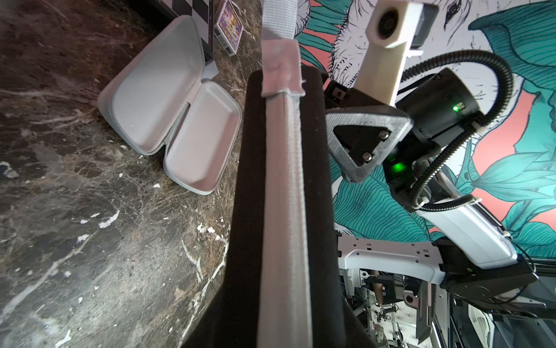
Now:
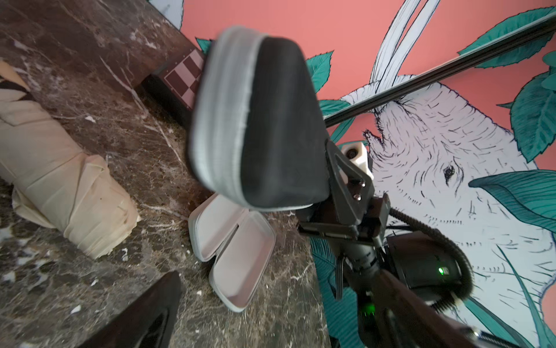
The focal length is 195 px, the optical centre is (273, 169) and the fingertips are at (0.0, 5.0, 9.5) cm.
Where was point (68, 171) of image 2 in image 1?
out of view
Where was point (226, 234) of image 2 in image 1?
[175, 117]
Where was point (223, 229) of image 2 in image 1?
[169, 111]
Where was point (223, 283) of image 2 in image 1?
[182, 171]
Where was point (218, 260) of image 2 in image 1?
[170, 149]
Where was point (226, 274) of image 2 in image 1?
[185, 161]
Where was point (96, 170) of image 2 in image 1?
out of view
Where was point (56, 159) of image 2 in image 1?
out of view
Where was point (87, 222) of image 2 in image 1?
out of view
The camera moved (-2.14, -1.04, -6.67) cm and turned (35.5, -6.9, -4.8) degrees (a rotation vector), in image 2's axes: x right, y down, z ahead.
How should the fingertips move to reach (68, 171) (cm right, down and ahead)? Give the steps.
Same point in image 1: out of view, so can't triangulate
Depth ≈ 15.3 cm
Right of the camera = (x − centre x) × depth / focal length = (68 − 273) × 15.3 / 195 = -16.1 cm
Down from the camera = (y − centre y) × depth / focal length = (171 − 169) × 15.3 / 195 = 0.2 cm
From the fingertips = (right, down, depth) − fingertips = (-16.1, 0.2, 15.3) − (0.0, 5.0, 9.5) = (-16.1, -4.8, 5.8) cm
If I closed now, would that point be between the fingertips? no
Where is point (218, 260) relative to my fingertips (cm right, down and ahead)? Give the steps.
Same point in image 1: (170, 149)
Lens distortion: small
Corrected for the turn = (170, 149) rotated by (-35.5, 6.9, 4.8) degrees = (185, 268)
Parallax in x = 185 − 218 = -33 px
Pixels from centre = 185 − 273 = -88 px
Depth = (focal length × move right − pixels from centre × move ahead) / parallax = (195 × (-2.14) − (-88) × (-6.67)) / (-33) = (-417.3 − 586.96) / (-33) = -1004.26 / (-33) = 30.4 cm
Right of the camera ≈ -8.4 cm
Down from the camera ≈ 13.4 cm
From the fingertips = (right, down, depth) − fingertips = (-8.4, 13.4, 30.4) − (0.0, 5.0, 9.5) = (-8.4, 8.4, 20.9) cm
If I closed now, would that point be between the fingertips? no
